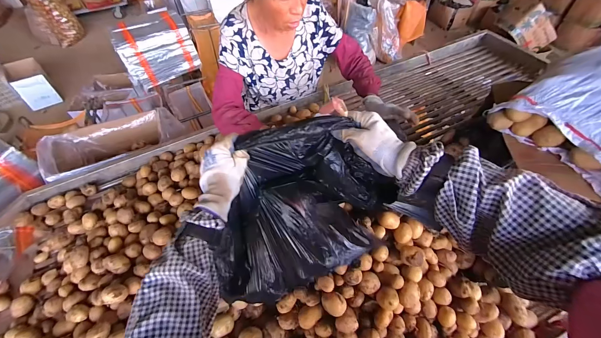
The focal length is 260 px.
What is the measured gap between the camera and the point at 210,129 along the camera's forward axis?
99.1 cm

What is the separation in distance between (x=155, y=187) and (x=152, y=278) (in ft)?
1.85

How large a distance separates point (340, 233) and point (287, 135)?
24.9cm

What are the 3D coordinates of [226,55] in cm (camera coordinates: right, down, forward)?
(-21.3, -32.5, 73.9)

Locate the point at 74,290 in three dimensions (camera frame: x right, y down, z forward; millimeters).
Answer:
(-571, 306, 649)

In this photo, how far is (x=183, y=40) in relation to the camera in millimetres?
1916

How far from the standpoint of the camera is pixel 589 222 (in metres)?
0.25

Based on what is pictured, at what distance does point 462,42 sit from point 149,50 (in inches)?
76.16

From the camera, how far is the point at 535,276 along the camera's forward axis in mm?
259

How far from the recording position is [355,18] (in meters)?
2.14

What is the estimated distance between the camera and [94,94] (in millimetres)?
2146

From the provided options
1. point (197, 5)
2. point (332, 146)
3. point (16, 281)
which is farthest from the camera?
point (197, 5)

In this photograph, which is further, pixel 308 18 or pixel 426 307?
pixel 308 18

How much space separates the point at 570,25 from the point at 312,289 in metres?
2.46

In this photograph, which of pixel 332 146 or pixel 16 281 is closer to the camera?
pixel 332 146

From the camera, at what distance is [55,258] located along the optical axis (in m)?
0.77

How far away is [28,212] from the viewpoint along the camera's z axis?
869 mm

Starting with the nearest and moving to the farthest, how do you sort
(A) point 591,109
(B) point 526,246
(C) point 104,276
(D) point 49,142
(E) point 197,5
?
(B) point 526,246, (A) point 591,109, (C) point 104,276, (D) point 49,142, (E) point 197,5

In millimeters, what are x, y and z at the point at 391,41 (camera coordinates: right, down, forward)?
(800, -1114, 2249)

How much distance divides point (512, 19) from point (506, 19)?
6.6cm

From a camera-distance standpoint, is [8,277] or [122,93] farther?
[122,93]

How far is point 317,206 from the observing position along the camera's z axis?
508 millimetres

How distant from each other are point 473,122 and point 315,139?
55.0 cm
